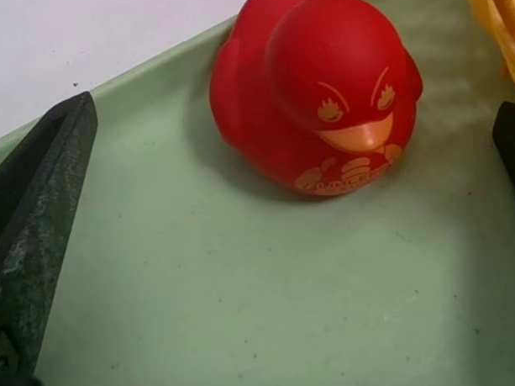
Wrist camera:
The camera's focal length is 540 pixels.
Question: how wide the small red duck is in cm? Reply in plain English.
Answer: Close to 4.6 cm.

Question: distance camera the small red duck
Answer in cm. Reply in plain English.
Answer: Roughly 10.3 cm from the viewpoint.

